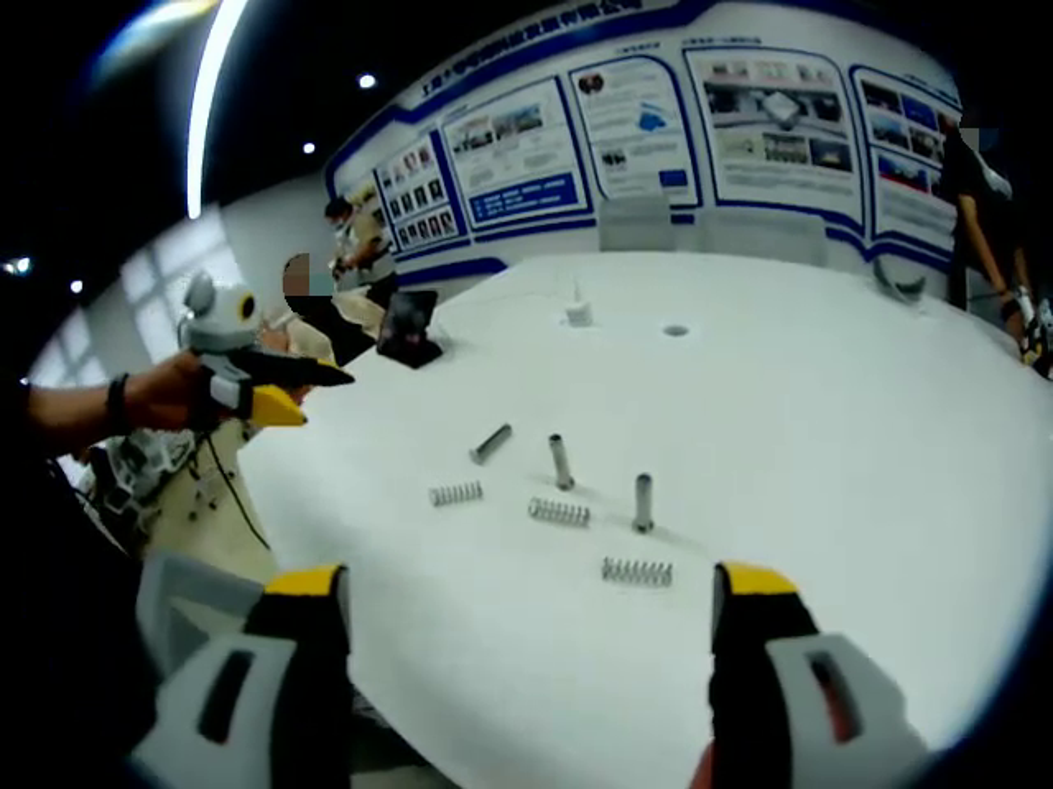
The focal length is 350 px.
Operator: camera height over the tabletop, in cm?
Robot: The camera is at 23.9 cm.
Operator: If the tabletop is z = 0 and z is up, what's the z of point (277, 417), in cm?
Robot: It's 16.5 cm up.
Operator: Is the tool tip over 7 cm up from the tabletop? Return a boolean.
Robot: True.
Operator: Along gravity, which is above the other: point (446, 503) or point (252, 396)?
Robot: Point (252, 396) is higher.
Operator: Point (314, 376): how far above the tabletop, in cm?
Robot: Its height is 14.9 cm.
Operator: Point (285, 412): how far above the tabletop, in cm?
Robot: It's 16.5 cm up.
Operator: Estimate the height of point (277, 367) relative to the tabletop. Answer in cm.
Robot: It's 17.6 cm up.
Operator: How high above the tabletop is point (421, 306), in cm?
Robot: It's 9.8 cm up.
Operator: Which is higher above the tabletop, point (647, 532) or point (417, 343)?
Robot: Point (417, 343) is higher.
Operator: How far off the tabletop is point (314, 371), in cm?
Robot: It's 15.2 cm up.
